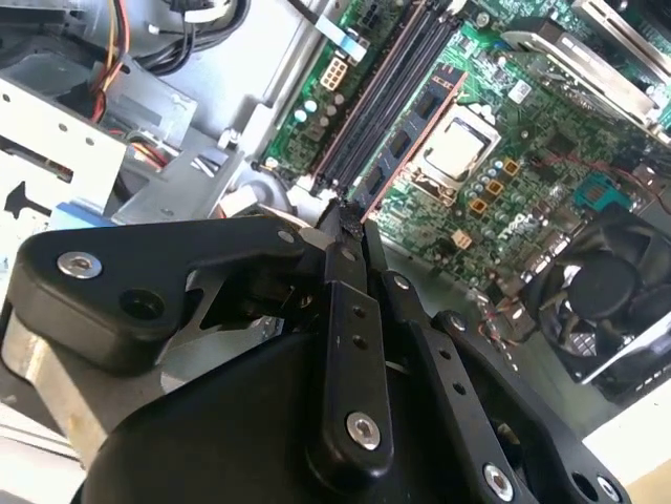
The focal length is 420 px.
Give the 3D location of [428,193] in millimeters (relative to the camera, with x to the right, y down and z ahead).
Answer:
(74, -45, 325)

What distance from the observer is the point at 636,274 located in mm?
239

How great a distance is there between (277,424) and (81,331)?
3.4 centimetres

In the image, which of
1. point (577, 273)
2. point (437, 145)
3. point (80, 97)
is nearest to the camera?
point (80, 97)

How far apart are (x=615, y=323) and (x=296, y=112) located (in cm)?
23.9

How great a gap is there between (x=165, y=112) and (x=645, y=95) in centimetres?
27.7

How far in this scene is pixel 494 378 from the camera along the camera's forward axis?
0.100 metres

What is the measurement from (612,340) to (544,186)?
14.0 cm

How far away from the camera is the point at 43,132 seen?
0.158m

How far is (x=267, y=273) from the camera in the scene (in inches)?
4.11

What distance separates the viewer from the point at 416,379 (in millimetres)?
87

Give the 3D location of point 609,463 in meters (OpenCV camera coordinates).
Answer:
(0.352, 0.271, 0.524)

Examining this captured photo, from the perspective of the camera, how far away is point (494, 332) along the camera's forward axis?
1.070 ft

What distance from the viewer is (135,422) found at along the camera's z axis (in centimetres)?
5.6

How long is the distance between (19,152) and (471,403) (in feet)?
0.615

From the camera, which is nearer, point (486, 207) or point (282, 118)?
point (282, 118)

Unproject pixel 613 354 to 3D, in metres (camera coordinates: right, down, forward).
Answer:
(0.154, 0.057, 0.227)

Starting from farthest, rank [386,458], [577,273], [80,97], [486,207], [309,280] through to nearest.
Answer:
[486,207], [577,273], [80,97], [309,280], [386,458]

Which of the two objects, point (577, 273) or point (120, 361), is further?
point (577, 273)

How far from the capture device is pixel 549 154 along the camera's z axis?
0.314m

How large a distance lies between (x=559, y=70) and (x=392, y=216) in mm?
153

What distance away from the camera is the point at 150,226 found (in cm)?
8.8

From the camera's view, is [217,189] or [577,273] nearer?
[217,189]
